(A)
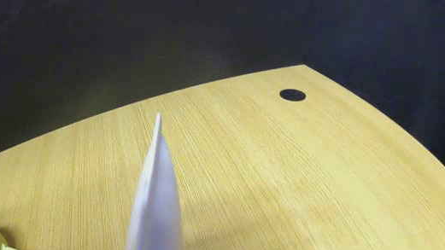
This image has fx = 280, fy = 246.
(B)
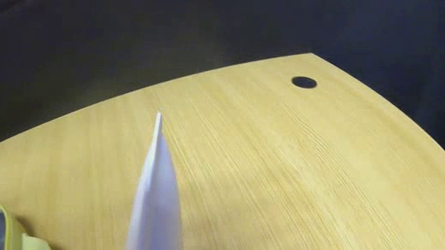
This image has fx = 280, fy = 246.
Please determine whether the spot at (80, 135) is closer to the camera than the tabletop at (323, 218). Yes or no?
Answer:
No
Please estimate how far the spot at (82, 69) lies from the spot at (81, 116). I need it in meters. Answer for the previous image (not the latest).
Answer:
0.13 m
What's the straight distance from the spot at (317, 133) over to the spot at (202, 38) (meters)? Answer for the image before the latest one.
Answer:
0.31 m
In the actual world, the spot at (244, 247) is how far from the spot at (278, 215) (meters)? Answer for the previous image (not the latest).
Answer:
0.07 m
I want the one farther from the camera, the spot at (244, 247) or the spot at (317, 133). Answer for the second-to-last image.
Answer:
The spot at (317, 133)
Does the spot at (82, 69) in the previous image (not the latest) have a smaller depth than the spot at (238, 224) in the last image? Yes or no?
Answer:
No
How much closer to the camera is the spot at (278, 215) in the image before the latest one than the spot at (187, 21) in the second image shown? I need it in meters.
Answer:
0.19 m
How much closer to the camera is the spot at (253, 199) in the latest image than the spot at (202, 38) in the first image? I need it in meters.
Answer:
0.20 m
